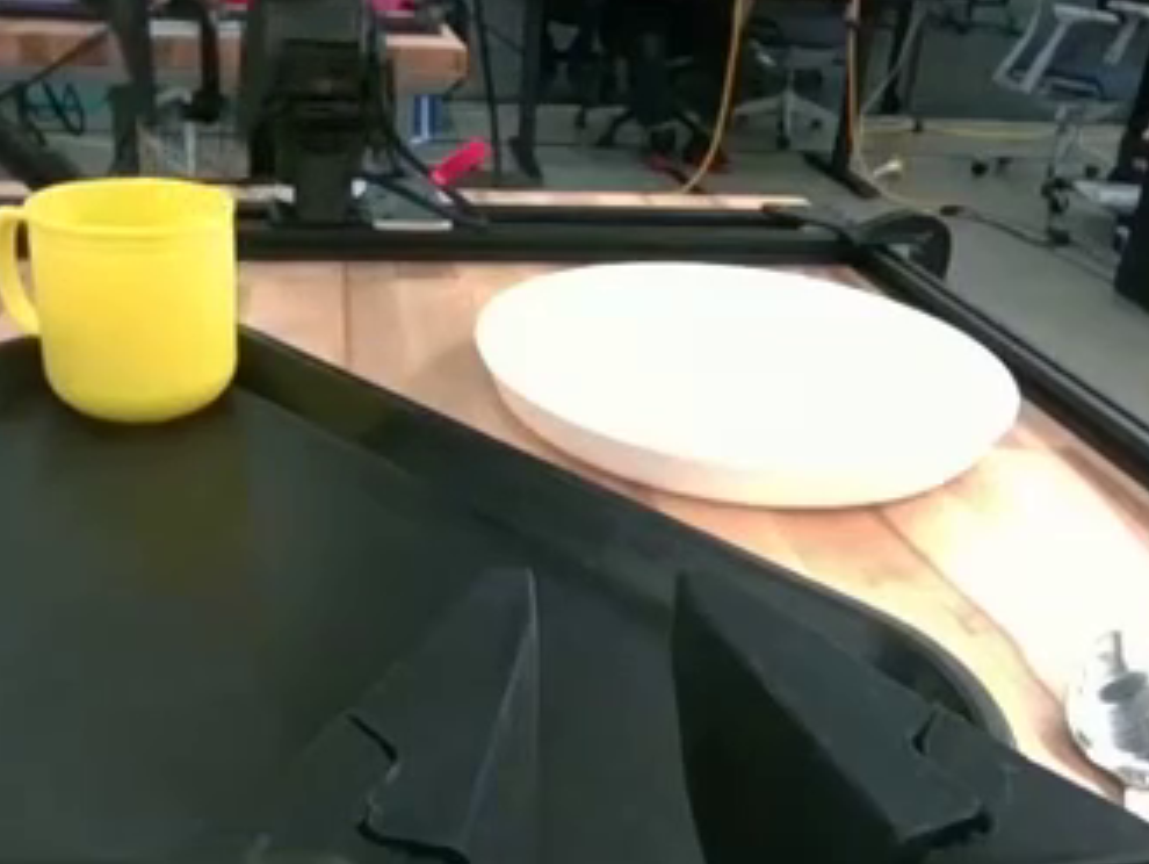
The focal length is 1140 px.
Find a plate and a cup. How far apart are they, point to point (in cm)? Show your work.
Plate: at (753, 388), depth ≈ 57.4 cm
Cup: at (134, 270), depth ≈ 46.6 cm
Gap in the image plane ≈ 28.1 cm
Depth gap = 57.4 − 46.6 = 10.8 cm
Straight-line distance = √(gap in the image plane² + depth gap²) = √(28.1² + 10.8²) = 30.1 cm
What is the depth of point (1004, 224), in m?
3.929
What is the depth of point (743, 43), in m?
3.654
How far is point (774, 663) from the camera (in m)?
0.082
